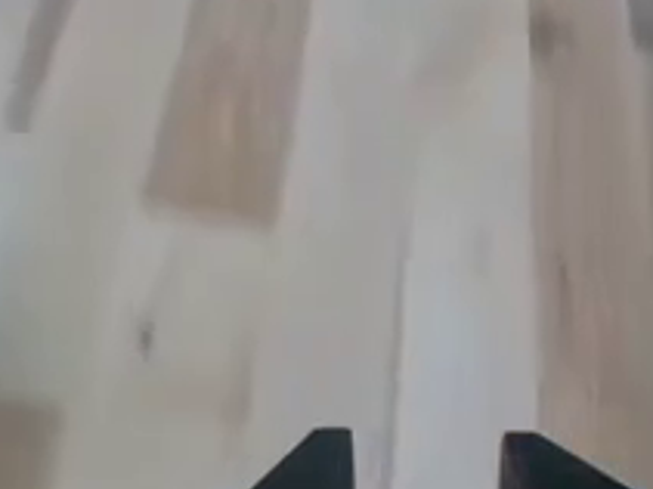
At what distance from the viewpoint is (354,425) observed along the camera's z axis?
0.964ft

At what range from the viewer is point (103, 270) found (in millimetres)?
318

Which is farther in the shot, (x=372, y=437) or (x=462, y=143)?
(x=462, y=143)

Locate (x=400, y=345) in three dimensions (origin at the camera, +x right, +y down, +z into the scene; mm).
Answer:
(23, 31, 312)

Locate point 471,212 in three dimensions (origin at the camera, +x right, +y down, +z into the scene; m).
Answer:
(0.050, -0.011, 0.348)

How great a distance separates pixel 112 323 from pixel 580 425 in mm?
145

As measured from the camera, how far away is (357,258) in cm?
33.1

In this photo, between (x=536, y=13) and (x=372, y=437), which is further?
(x=536, y=13)

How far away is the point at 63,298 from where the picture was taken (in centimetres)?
31.0

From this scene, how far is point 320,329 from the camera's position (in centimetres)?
31.2

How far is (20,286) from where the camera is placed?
31.1cm

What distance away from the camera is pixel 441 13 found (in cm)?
40.9

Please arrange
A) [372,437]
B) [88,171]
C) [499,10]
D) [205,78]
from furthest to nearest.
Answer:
[499,10], [205,78], [88,171], [372,437]

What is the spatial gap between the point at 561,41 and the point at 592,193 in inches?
3.14

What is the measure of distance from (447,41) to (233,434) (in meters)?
0.190

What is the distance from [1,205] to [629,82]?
24.0 centimetres

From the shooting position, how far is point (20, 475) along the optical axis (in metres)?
0.274

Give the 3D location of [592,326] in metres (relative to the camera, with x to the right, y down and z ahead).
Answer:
(0.086, 0.027, 0.323)

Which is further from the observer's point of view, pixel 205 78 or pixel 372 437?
pixel 205 78

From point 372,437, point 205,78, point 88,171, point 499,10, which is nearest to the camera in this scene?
point 372,437

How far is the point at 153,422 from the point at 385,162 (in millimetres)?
128

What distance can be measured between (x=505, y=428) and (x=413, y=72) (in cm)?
15.1

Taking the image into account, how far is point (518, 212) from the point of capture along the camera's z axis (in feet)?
1.148
